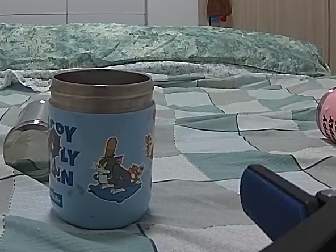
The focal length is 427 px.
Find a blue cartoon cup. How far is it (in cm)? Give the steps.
Pixel: (102, 148)
Endpoints: (48, 147), (153, 150)
Apparent size = √((153 - 48)² + (150 - 147)²) = 105 px
Actual size ≈ 7.6 cm
Depth = focal length × actual size / apparent size = 427 × 7.6 / 105 = 30.9 cm
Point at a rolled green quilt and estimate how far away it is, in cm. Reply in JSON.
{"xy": [52, 49], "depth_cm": 117.3}
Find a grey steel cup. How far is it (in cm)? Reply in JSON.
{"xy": [26, 145], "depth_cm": 40.2}
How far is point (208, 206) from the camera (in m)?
0.323
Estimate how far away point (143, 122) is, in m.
0.296
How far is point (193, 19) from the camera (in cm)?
228.9
